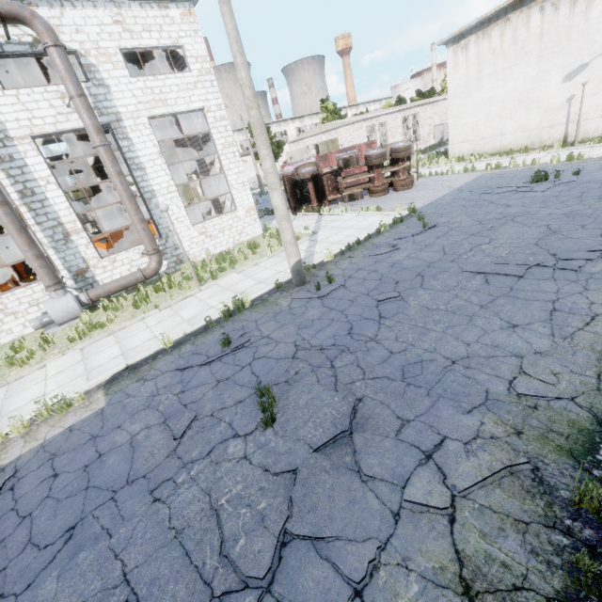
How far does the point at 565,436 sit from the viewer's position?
3.84 m

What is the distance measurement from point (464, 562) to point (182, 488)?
3.76 meters

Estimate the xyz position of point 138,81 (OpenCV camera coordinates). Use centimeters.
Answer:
(-714, -966, 1324)

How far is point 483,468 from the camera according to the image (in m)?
3.70

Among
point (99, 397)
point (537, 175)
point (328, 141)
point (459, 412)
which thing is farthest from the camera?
point (328, 141)

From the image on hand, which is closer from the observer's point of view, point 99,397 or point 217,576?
point 217,576

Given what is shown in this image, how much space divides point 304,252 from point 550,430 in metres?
10.4

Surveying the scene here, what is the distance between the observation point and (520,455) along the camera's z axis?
3686 mm

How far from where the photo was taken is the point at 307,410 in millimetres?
5207

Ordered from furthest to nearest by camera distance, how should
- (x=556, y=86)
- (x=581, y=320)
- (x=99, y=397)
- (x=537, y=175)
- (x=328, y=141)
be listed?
(x=328, y=141) > (x=556, y=86) > (x=537, y=175) > (x=99, y=397) > (x=581, y=320)

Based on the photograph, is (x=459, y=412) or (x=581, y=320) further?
(x=581, y=320)

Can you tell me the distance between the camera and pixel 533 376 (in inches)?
184

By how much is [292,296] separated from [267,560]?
22.5 feet

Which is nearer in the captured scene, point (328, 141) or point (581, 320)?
point (581, 320)

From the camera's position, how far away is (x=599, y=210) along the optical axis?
953 cm

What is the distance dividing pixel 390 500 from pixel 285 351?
12.6 ft

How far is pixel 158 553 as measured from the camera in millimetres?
3814

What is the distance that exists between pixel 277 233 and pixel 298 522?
14.6 meters

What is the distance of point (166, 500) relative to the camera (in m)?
4.42

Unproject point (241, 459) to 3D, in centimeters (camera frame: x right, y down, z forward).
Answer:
(-94, 249, 473)

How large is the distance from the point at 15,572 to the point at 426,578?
5.28 meters

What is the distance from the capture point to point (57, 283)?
39.5 ft

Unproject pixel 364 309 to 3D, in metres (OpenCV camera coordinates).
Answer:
(1.63, 0.23, 7.75)
